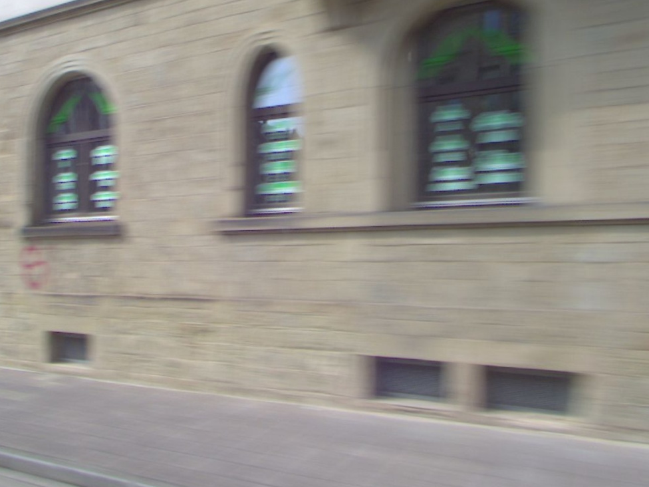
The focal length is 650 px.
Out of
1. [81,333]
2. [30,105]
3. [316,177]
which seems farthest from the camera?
[30,105]

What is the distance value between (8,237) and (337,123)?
4942 millimetres

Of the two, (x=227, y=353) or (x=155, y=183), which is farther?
(x=155, y=183)

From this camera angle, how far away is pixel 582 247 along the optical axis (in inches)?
223

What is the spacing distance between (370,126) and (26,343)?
530 cm

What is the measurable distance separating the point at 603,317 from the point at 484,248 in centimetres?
104

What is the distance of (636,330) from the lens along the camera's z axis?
5.46 m

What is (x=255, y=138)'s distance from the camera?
23.7 ft

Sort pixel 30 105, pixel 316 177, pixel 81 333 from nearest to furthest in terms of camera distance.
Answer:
pixel 316 177 < pixel 81 333 < pixel 30 105

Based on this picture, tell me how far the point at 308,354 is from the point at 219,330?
1.07 metres

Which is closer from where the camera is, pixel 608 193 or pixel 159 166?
pixel 608 193

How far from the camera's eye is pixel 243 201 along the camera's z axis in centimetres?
704

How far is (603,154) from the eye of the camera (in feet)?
18.5

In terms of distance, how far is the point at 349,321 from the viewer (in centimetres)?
637

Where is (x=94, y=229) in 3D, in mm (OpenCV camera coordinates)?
(-2827, -172, 7700)

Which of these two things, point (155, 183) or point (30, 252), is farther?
point (30, 252)

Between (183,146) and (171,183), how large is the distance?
1.38ft

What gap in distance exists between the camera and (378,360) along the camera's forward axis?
21.2 ft

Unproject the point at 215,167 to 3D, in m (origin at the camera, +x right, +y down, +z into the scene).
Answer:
(-1.20, -0.80, 7.08)

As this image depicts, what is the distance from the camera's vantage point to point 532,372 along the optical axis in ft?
19.4

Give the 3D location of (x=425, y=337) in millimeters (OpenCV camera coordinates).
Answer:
(889, 816, 6081)

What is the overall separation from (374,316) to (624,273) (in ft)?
6.77

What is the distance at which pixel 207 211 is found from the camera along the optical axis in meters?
7.10
